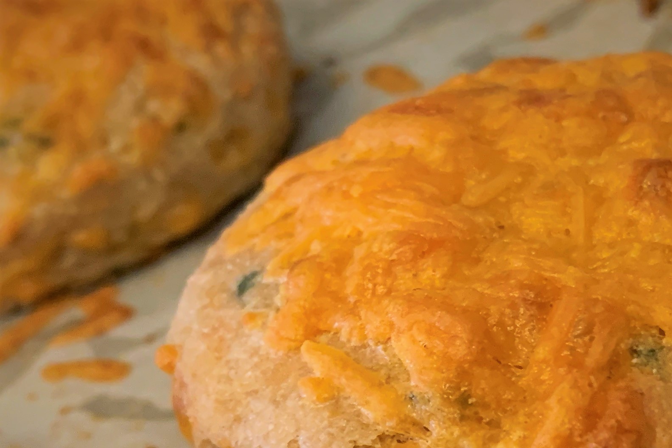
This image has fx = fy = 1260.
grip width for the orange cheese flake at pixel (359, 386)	0.003 m.
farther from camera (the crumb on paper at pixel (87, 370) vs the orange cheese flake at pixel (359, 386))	The crumb on paper.
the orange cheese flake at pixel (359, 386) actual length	0.014 m.
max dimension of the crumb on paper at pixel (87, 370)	0.012 m.
